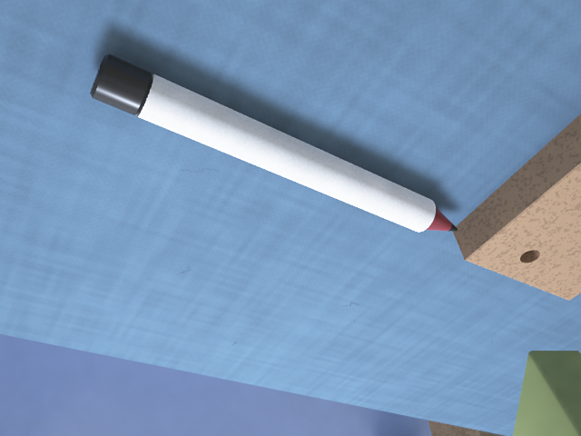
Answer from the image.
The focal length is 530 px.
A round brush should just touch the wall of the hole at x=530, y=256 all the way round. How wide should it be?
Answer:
About 0.3 inches.
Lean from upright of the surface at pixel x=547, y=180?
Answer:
About 0°.
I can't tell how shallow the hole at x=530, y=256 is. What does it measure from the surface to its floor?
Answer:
About 0.2 inches.
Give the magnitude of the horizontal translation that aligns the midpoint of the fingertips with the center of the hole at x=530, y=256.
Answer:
About 5.0 inches.
